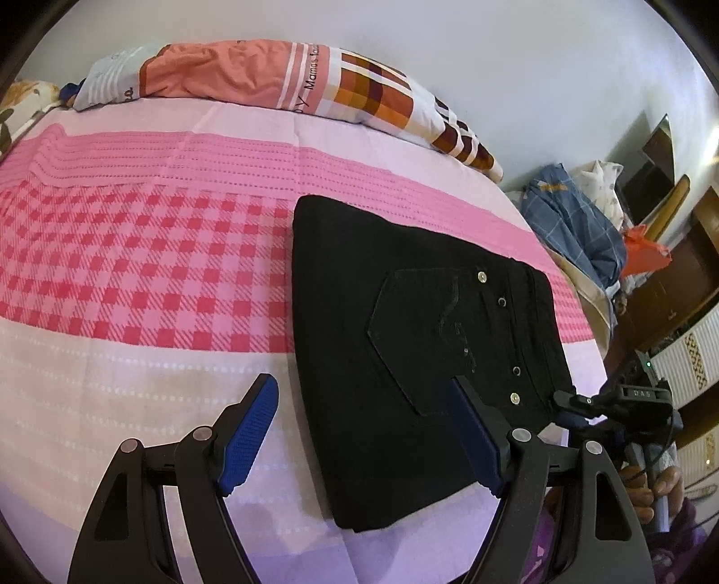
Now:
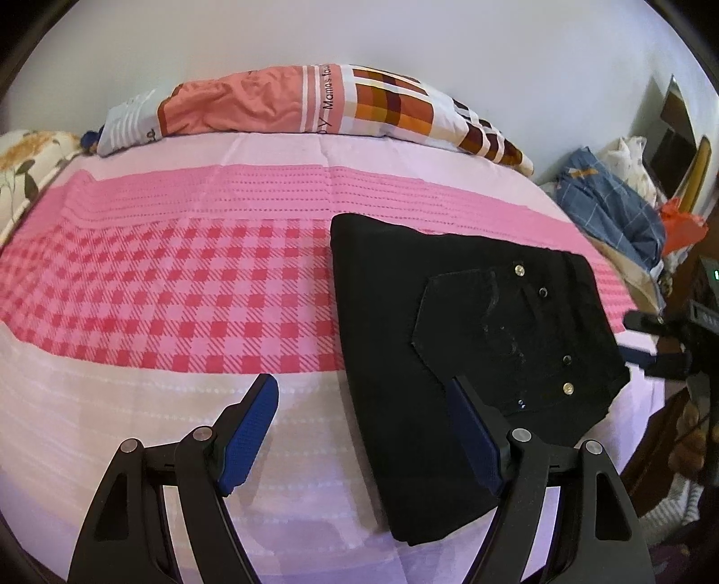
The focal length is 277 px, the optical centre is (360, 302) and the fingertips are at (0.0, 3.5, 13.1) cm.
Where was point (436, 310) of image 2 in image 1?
[391, 303]
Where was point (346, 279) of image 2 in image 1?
[305, 261]
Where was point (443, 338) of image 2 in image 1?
[396, 332]
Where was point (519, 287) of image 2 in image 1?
[479, 292]
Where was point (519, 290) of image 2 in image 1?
[478, 295]
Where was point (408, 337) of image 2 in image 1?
[364, 328]
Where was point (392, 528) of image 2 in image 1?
[335, 514]
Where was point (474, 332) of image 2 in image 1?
[430, 331]
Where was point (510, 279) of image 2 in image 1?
[471, 283]
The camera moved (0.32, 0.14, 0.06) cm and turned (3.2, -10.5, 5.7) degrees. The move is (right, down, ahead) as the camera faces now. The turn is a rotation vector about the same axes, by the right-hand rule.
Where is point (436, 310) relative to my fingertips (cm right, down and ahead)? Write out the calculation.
In image 1: (391, 303)
Lens distortion: small
With the camera's turn undone = (391, 303) rotated by (-3.2, 10.5, -5.7) degrees = (445, 313)
Parallax in x = 445 − 436 = 9 px, too small to triangulate
Depth by eye ≈ 19.8 cm
Right of the camera ≈ 5.6 cm
Down from the camera ≈ 0.6 cm
From the fingertips = (right, down, depth) − fingertips = (5.6, 0.6, 19.8) − (0.0, 3.5, 13.1) = (5.6, -2.9, 6.7) cm
Between the fingers? no
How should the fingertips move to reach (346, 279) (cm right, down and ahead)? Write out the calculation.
In image 1: (305, 261)
Lens distortion: small
With the camera's turn undone = (305, 261) rotated by (-3.2, 10.5, -5.7) degrees = (354, 280)
Parallax in x = 354 − 346 = 8 px, too small to triangulate
Depth by eye ≈ 20.1 cm
Right of the camera = (x − centre x) × depth / focal length = (346 − 360) × 20.1 / 277 = -1.0 cm
Down from the camera = (y − centre y) × depth / focal length = (279 − 302) × 20.1 / 277 = -1.7 cm
From the fingertips = (right, down, depth) − fingertips = (-1.0, -1.7, 20.1) − (0.0, 3.5, 13.1) = (-1.0, -5.2, 7.0) cm
Between the fingers? no
